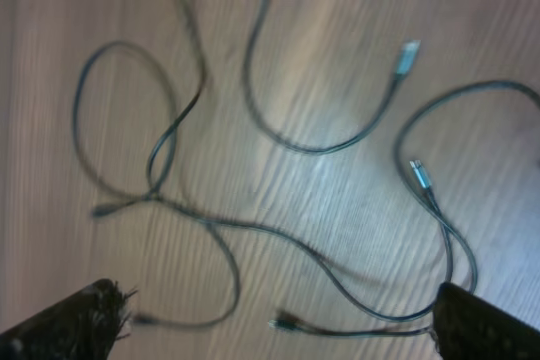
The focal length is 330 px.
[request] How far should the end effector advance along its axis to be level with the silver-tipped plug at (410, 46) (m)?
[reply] 0.237
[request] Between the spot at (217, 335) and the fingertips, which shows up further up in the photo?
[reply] the fingertips
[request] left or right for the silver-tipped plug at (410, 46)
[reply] right
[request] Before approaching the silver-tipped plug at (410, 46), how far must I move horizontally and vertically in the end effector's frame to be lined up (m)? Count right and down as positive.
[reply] [0.112, -0.059]
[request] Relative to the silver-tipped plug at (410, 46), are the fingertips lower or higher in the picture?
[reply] lower
